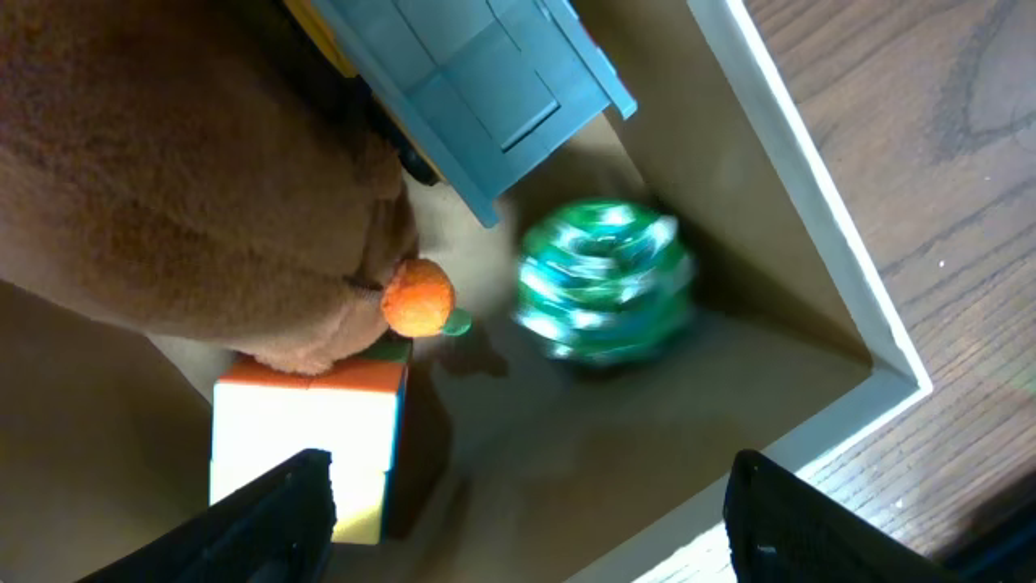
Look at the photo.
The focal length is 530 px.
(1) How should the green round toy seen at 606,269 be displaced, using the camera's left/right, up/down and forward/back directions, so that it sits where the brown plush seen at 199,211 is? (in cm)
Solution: 9.3 centimetres left, 0.9 centimetres up and 7.4 centimetres back
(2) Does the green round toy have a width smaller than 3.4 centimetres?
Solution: no
